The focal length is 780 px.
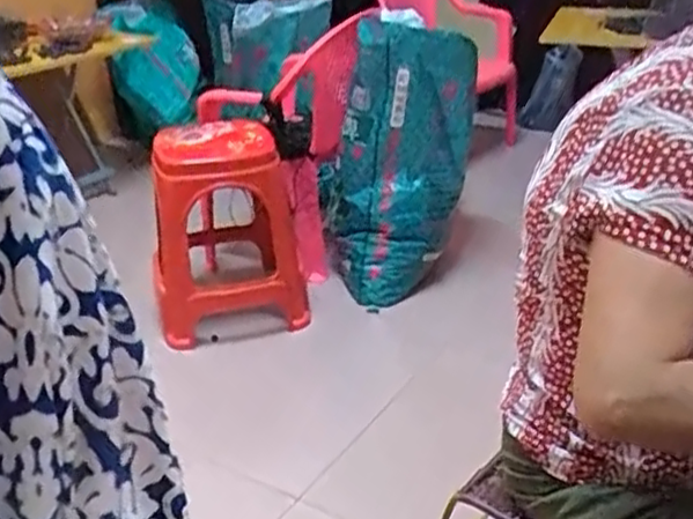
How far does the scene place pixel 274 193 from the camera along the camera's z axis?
5.623ft

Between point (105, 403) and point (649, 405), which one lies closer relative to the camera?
point (105, 403)

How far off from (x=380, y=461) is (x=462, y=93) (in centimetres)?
81.9

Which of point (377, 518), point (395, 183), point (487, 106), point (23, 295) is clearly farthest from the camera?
point (487, 106)

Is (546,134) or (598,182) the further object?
(546,134)

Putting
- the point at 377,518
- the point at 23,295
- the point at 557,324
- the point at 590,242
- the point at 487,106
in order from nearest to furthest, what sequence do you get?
the point at 23,295
the point at 590,242
the point at 557,324
the point at 377,518
the point at 487,106

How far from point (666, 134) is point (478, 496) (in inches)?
18.58

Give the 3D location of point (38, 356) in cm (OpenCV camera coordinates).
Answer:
(-7.6, 2.4, 19.3)

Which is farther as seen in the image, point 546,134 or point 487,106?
point 487,106

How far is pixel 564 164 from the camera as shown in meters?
0.718

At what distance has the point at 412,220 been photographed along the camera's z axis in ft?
5.758

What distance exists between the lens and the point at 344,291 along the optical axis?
6.134 ft

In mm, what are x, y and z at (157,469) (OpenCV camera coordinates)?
(-60, 67, 251)

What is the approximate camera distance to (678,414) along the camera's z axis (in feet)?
1.941

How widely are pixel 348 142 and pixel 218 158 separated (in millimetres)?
300

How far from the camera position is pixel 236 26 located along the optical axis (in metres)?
2.171

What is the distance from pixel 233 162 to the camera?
1.714 meters

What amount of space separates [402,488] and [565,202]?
814 millimetres

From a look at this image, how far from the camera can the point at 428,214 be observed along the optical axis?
1.766 meters

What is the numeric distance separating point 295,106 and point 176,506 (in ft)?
5.522

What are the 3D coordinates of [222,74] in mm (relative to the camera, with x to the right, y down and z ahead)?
(-383, -572, 2435)

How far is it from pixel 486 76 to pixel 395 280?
941mm

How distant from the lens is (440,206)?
1.768 meters
